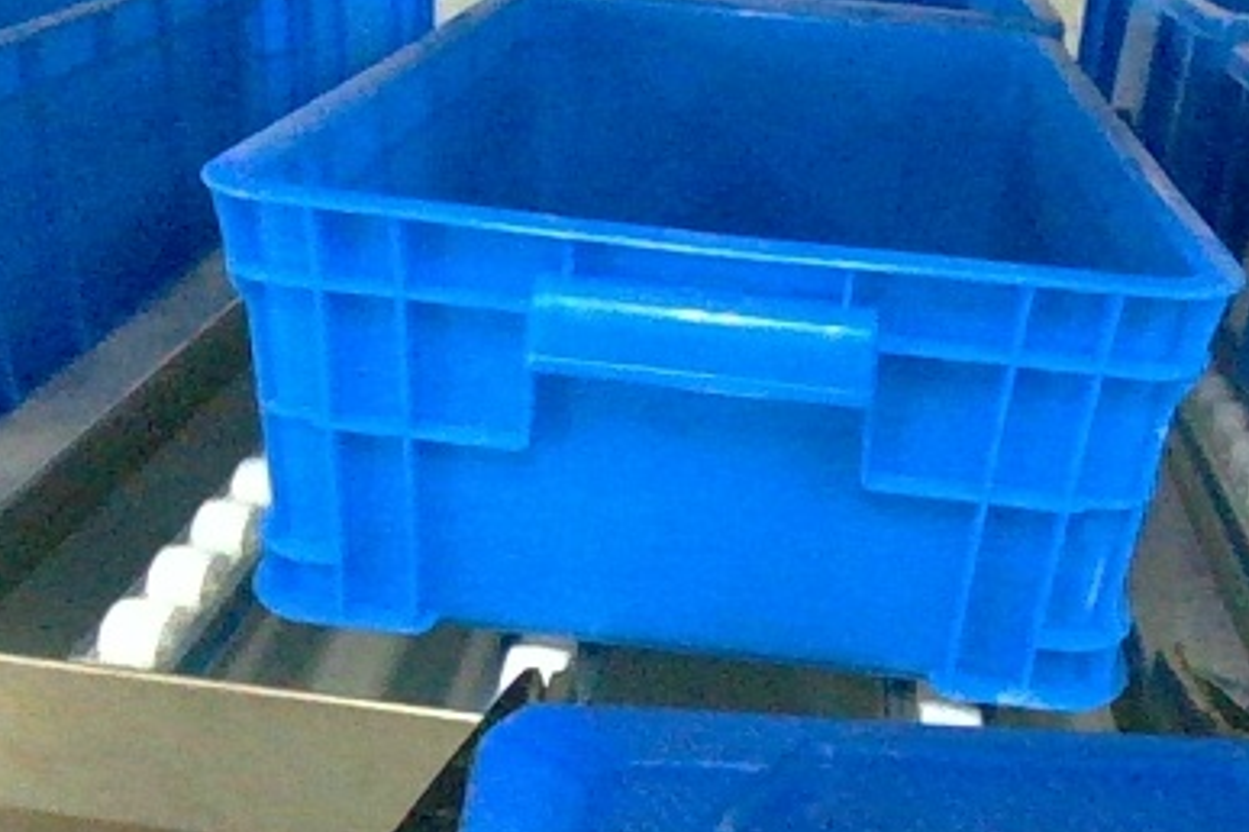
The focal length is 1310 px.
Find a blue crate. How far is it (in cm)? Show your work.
Position in the image: (698, 356)
Edges: (235, 277), (1187, 386)
Span in pixels = sqrt((1187 - 235)^2 + (386 - 277)^2) = 958 px
True span ≈ 29.0 cm
Depth = focal length * true span / span in pixels = 1310 * 29.0 / 958 = 39.7 cm
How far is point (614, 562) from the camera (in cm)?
44.0
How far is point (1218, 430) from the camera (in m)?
0.659
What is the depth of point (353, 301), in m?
0.397
